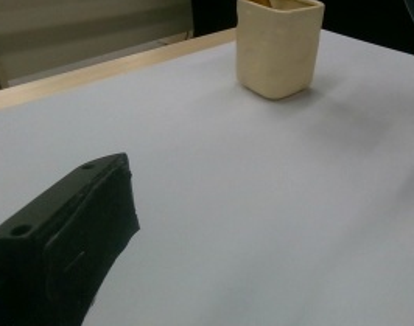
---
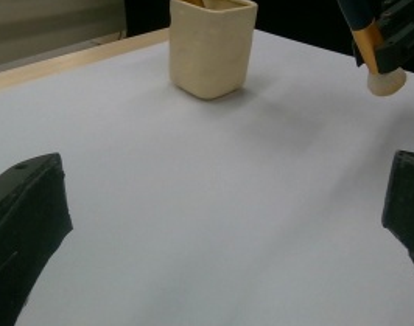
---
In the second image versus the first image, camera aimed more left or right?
right
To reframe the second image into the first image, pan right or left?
left
